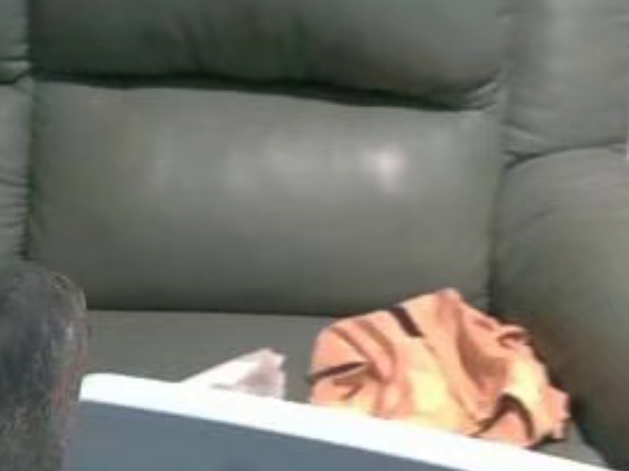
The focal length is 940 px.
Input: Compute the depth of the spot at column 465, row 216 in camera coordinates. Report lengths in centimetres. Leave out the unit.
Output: 103.1
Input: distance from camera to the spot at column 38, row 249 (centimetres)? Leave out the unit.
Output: 100.9
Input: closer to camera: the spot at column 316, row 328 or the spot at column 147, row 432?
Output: spot at column 147, row 432
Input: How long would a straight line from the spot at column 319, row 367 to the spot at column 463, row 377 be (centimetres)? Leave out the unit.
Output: 13.5
